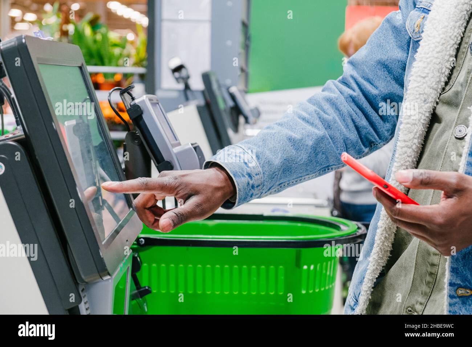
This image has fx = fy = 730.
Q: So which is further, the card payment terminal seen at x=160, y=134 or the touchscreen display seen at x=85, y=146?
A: card payment terminal
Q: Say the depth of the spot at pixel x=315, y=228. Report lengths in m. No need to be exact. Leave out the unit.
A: 1.40
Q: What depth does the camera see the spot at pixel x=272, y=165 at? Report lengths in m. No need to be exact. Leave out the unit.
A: 1.03
